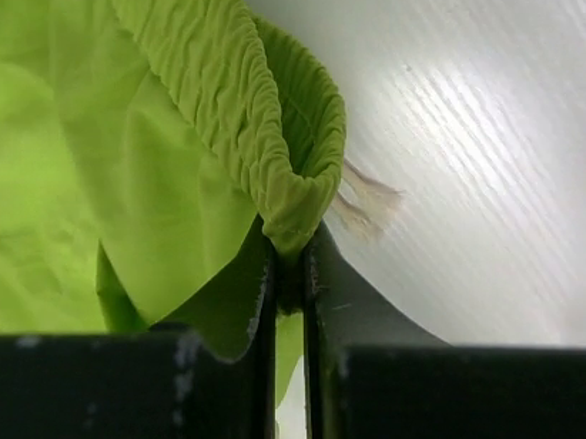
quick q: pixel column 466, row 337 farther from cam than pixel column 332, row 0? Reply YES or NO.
YES
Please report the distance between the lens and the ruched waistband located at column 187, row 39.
~17.6 cm
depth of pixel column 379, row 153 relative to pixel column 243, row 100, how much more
~7.2 cm
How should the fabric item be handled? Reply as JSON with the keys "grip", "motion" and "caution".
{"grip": "pinch the gathered edge firmly between both fingers", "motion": "lift slowly and let the loose cloth hang", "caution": "avoid snagging or overstretching the gathers"}
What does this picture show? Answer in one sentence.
A dark two-fingered gripper is pinching the gathered edge of a bright green piece of fabric over a pale, shiny surface.
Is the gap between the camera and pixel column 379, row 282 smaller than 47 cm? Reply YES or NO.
YES
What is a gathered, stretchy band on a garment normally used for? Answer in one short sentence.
It keeps the garment snug so that it stays in place when worn.
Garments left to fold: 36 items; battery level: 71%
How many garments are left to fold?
36 items
